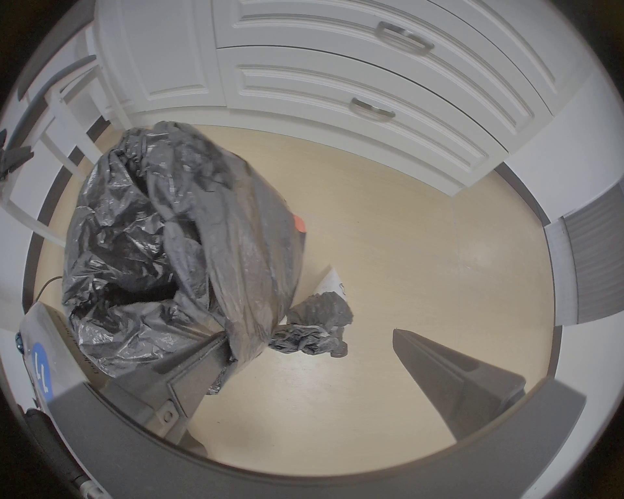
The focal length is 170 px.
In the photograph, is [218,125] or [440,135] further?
[218,125]

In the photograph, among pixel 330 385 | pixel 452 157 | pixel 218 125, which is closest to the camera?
pixel 330 385

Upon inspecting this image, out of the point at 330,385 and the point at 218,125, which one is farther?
the point at 218,125

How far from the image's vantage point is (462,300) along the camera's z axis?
0.378 m

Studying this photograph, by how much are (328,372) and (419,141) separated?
23.17 inches

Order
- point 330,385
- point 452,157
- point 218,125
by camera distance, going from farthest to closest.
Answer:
point 218,125 → point 452,157 → point 330,385

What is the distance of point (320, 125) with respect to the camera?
400 mm

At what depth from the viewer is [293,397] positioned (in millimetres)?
265

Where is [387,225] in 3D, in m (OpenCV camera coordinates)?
(0.194, -0.062, 0.408)

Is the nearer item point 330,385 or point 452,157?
point 330,385

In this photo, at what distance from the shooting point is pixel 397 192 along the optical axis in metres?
0.449

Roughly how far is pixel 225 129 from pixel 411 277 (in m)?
0.714

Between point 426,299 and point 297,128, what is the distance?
582 mm

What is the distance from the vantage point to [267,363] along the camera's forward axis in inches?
11.07

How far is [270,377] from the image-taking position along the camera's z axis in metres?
0.273

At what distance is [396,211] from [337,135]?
0.269 metres

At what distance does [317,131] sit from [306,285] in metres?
0.420

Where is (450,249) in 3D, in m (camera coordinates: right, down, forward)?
(0.422, 0.000, 0.420)

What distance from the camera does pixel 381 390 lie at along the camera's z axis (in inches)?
11.28

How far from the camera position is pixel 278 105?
356 mm

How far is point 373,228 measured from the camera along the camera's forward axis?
1.312 ft

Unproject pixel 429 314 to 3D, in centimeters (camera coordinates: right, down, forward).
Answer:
(29.6, 16.2, 35.2)

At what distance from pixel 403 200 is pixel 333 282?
0.335 m
